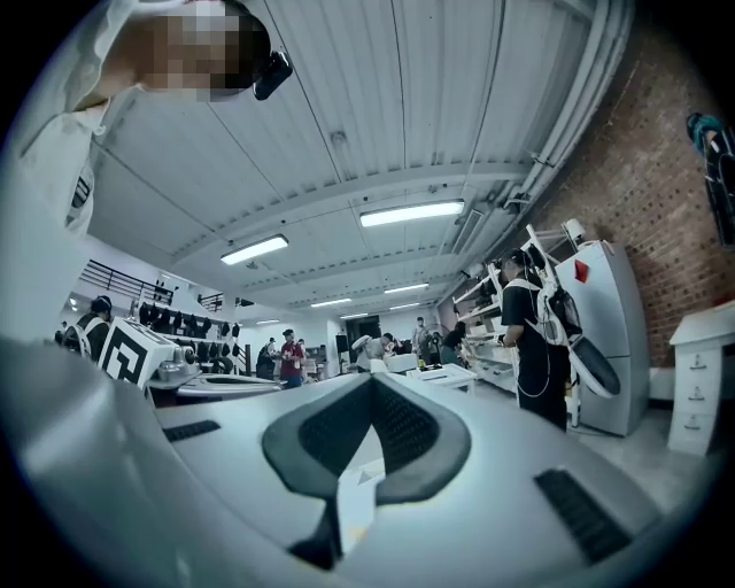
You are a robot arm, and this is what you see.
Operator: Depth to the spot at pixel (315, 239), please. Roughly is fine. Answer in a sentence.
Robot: The distance from the camera to the spot at pixel (315, 239) is 2.71 m.
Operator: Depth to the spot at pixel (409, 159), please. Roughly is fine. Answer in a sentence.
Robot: The distance from the camera to the spot at pixel (409, 159) is 1.55 m.
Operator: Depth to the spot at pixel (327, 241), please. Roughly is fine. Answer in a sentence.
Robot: The distance from the camera to the spot at pixel (327, 241) is 2.83 m.
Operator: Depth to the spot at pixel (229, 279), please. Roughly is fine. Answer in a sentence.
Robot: The distance from the camera to the spot at pixel (229, 279) is 3.41 m.
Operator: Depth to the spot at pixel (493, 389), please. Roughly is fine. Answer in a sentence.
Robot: The distance from the camera to the spot at pixel (493, 389) is 2.35 m.
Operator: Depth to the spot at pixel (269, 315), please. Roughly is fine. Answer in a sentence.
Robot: The distance from the camera to the spot at pixel (269, 315) is 4.24 m.
